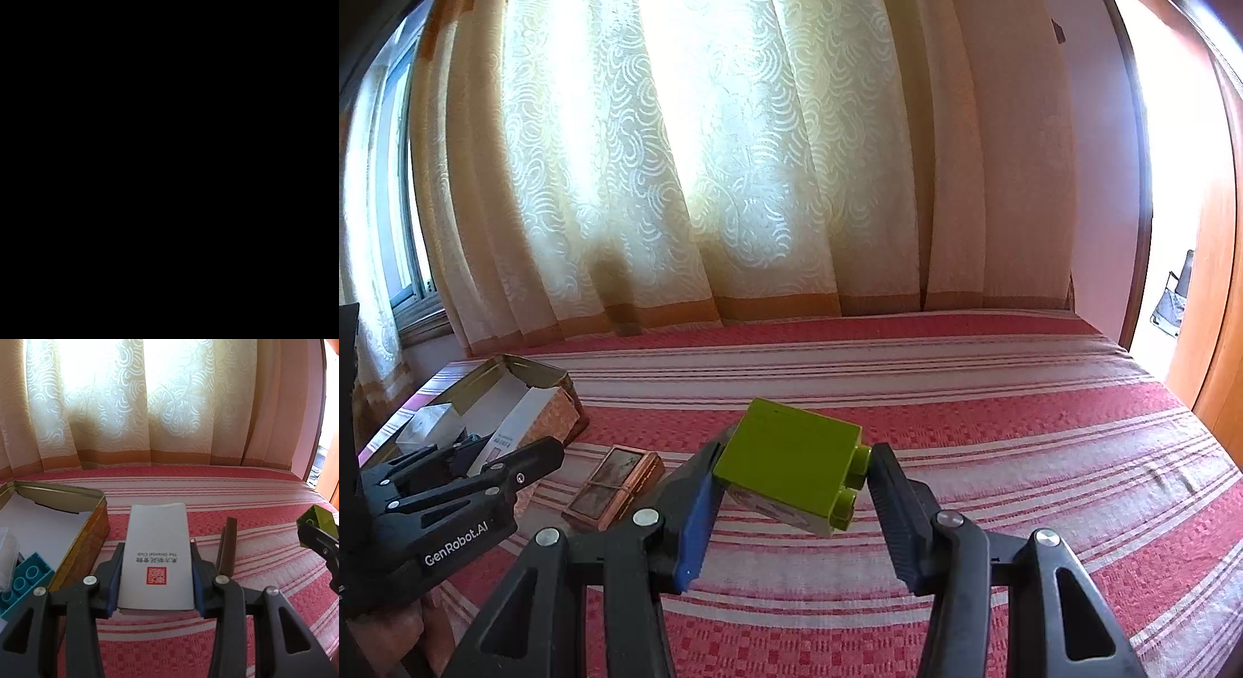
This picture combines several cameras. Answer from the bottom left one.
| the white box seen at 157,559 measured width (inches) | 1.6 |
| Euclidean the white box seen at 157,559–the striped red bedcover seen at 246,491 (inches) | 12.1 |
